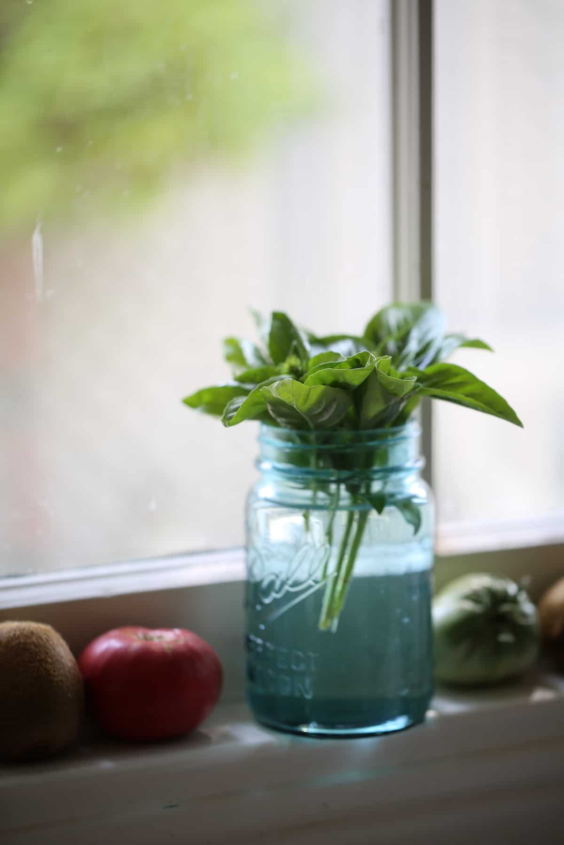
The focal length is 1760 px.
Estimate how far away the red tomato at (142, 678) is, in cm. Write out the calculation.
Edges: (81, 675), (223, 675)
Physical size ≈ 5.7 cm
Size in pixels = 223 - 81 = 142 px
Depth = focal length · physical size / size in pixels = 1760 · 5.7 / 142 = 70.6 cm
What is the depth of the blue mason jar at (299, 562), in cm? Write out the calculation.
Edges: (342, 444), (342, 736)
Physical size ≈ 12.0 cm
Size in pixels = 736 - 444 = 292 px
Depth = focal length · physical size / size in pixels = 1760 · 12.0 / 292 = 72.3 cm
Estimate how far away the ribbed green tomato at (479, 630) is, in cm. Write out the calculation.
Edges: (483, 573), (483, 686)
Physical size ≈ 5.0 cm
Size in pixels = 686 - 573 = 113 px
Depth = focal length · physical size / size in pixels = 1760 · 5.0 / 113 = 77.9 cm
